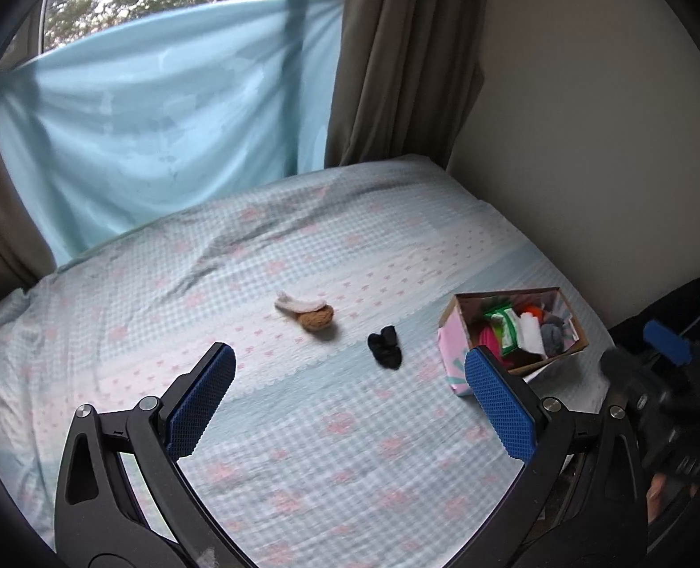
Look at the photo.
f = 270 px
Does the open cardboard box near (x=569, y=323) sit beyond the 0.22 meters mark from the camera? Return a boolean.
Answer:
true
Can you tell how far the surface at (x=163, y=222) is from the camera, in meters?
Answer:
0.622
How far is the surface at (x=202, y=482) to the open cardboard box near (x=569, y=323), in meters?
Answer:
0.788
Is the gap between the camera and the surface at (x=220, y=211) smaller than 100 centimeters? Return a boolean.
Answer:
true
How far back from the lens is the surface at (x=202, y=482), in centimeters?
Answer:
30.6
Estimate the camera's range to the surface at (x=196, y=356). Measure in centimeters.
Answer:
44.4
